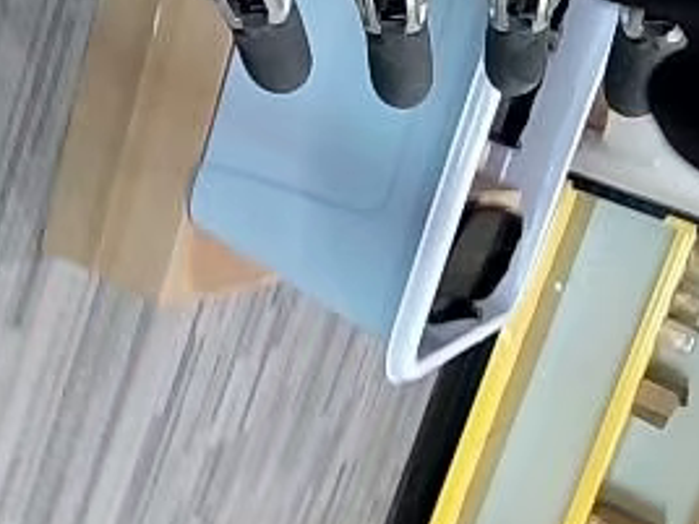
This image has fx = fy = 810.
Tell me the distance from the viewpoint to the surface at (402,215).
(a) 0.068 meters
(b) 0.304 meters
(c) 0.144 meters
(d) 0.644 meters
=> (d)
What's the distance to the surface at (528,40) from the camera position?
(a) 0.079 meters
(b) 0.792 meters
(c) 0.367 meters
(d) 0.170 meters
=> (d)
What margin of depth does the surface at (408,217) have over the surface at (679,144)?
(a) 0.850 meters
(b) 0.573 meters
=> (b)
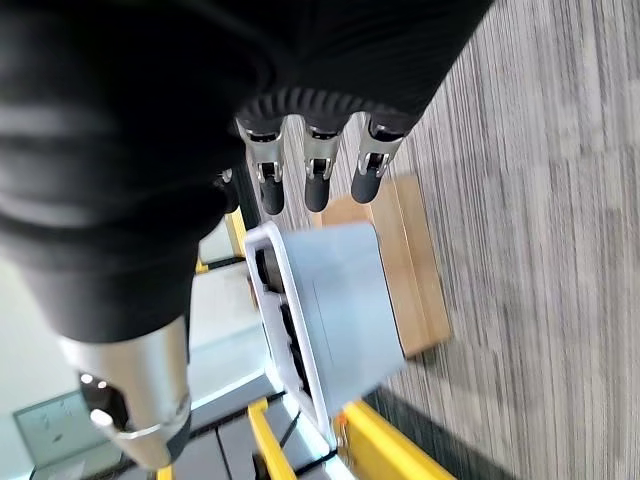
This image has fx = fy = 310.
Tell me the distance from the viewpoint to the surface at (183,243).
(a) 0.033 meters
(b) 0.061 meters
=> (b)
What's the distance to the surface at (421,58) from the camera position?
(a) 0.036 meters
(b) 0.069 meters
=> (b)
What margin of depth does the surface at (482,458) have over the surface at (613,138)?
(a) 0.422 meters
(b) 0.246 meters
=> (a)
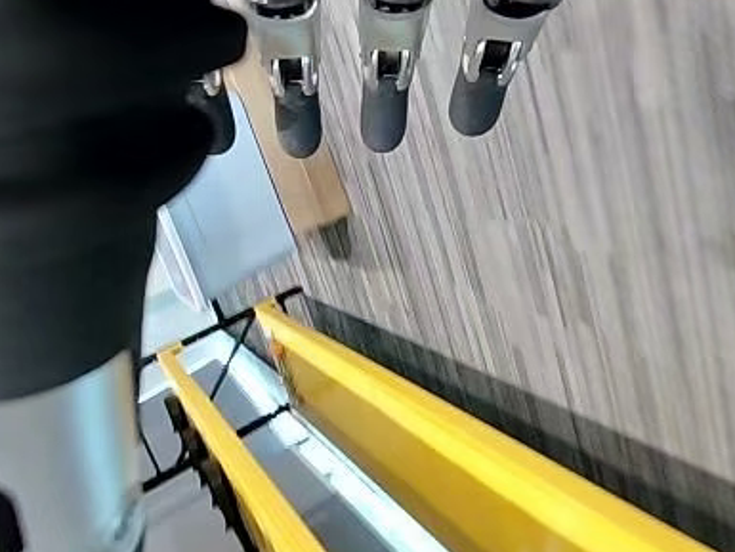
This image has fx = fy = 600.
Tell me the distance from the viewpoint to the surface at (18,398).
(a) 0.062 meters
(b) 0.028 meters
=> (a)
What's the distance to the surface at (623,159) from the camera position?
(a) 0.353 meters
(b) 0.724 meters
=> (b)
What margin of depth does the surface at (629,482) have over the surface at (130,342)?
(a) 1.802 meters
(b) 0.927 meters
(c) 0.477 meters
=> (b)
